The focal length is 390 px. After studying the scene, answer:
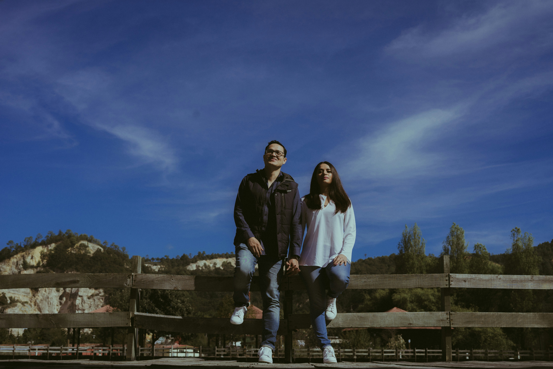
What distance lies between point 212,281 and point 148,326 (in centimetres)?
86

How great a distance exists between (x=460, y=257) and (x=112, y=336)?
37860 millimetres

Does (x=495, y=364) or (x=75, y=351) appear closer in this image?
(x=495, y=364)

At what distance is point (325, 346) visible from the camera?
3463 millimetres

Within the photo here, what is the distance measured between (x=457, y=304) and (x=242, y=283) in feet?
138

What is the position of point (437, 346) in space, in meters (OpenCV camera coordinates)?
(14.81, 14.82, 36.06)

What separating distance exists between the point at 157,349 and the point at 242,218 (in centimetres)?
2370

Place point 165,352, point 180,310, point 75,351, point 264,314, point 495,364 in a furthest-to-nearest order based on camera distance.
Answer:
point 180,310 > point 165,352 > point 75,351 > point 264,314 > point 495,364

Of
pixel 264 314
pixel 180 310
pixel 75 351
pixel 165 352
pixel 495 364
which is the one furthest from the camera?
pixel 180 310

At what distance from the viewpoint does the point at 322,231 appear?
155 inches

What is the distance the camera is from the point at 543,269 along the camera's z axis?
5531cm

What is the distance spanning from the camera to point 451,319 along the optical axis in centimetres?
429

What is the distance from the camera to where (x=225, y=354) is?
87.7 feet

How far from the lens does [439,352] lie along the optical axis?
2694 cm

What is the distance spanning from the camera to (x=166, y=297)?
3928 centimetres

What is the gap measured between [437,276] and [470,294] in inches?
1684

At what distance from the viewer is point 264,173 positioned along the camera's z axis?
422cm

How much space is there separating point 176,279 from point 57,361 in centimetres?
139

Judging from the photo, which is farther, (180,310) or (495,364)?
(180,310)

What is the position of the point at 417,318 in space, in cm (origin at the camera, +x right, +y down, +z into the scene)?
(152, 145, 425)

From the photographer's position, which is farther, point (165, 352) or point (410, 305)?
point (410, 305)

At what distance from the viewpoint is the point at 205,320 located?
4.28 meters

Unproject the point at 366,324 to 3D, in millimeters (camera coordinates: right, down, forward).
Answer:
(943, 1461, 4113)
